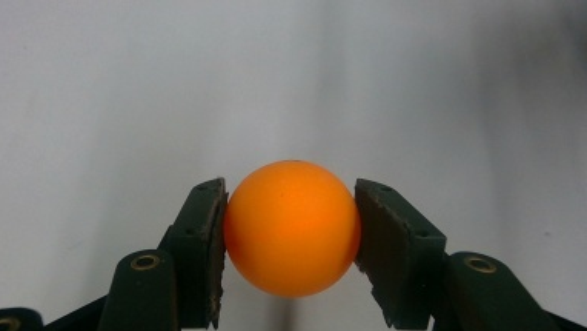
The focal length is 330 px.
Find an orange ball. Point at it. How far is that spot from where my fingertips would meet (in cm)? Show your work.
Where the fingertips would meet: at (289, 206), depth ~ 11.4 cm
Orange ball: at (291, 222), depth ~ 7.3 cm
Ahead = object depth - fingertip depth = 7.3 - 11.4 = -4.1 cm
Right of the fingertips ~ -0.3 cm
Down from the fingertips ~ 0.1 cm
Distance = sqrt(ahead**2 + right**2 + down**2) = sqrt((-4.1)**2 + (-0.3)**2 + 0.1**2) = 4.1 cm
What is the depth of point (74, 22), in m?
0.215
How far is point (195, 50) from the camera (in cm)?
20.1
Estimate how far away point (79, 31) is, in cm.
21.2
